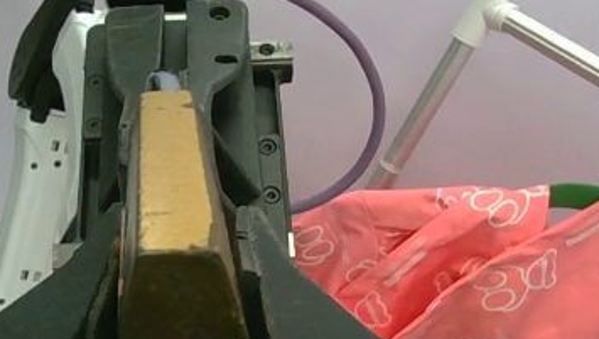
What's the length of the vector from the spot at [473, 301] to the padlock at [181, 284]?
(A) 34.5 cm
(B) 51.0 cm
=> B
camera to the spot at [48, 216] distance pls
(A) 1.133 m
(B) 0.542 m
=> B
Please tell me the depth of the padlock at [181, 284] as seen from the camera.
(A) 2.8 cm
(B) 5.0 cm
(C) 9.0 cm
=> C
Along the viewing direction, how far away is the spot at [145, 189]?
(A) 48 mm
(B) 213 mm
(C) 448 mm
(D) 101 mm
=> D
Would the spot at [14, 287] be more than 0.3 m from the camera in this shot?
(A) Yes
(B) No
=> A
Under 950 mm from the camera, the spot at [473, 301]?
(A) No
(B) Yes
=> B
